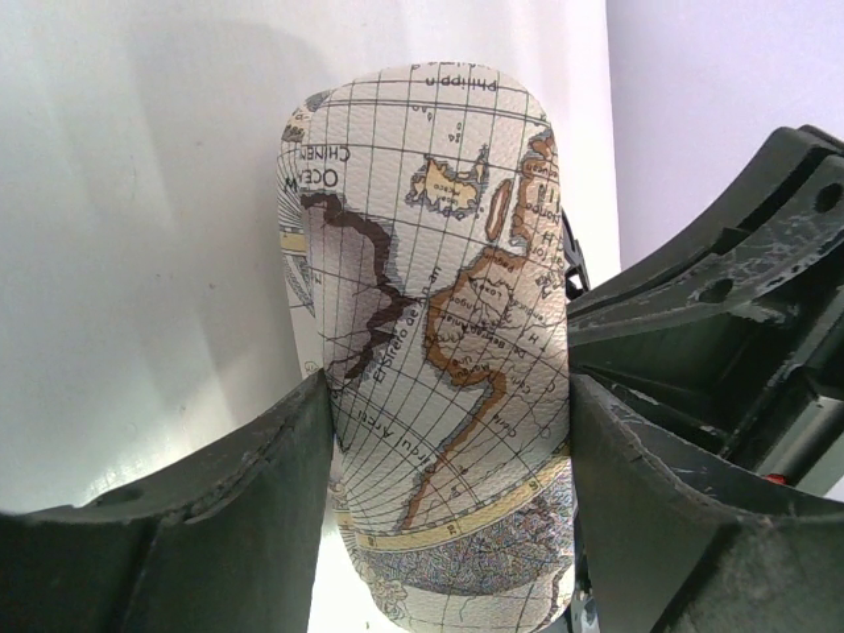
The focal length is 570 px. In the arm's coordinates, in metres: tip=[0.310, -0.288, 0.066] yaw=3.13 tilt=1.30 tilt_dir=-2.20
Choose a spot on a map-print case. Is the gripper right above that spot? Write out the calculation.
Map-print case: pixel (438, 331)
Going straight down, the gripper lands at: (281, 379)
Error right in the picture ≈ -0.022 m, ignoring height (the point only appears right of the landing spot because of the viewpoint)
Error up in the picture ≈ 0.015 m
Picture right, in the arm's axes = (cos(yaw), sin(yaw)) = (cos(3.13), sin(3.13)) = (-1.000, 0.012)
Picture up, in the arm's axes = (-sin(yaw), cos(yaw)) = (-0.012, -1.000)
Move = error right × picture right + error up × picture up = -0.022 × (-1.000, 0.012) + 0.015 × (-0.012, -1.000) = (0.022, -0.015) m
Target = tip + move = (0.310, -0.288) + (0.022, -0.015) = (0.332, -0.303) m
Distance to move = √(0.022² + (-0.015)²) = 0.027 m
Lined up (within 0.02 m)? 0.027 ≥ 0.02, so no
